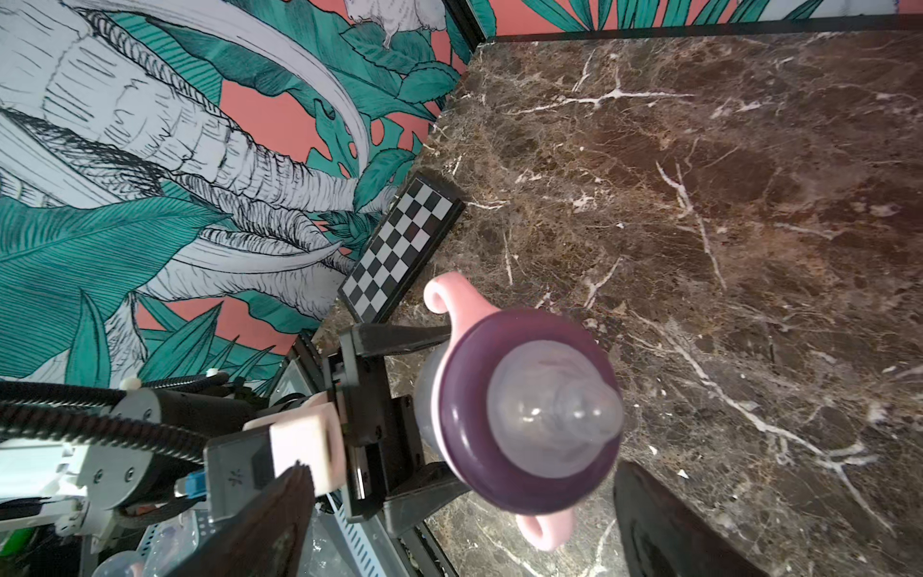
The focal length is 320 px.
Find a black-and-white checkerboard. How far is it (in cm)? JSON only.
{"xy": [411, 229], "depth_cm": 58.6}
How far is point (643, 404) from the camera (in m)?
0.340
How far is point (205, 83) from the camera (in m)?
0.478
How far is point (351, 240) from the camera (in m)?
0.732
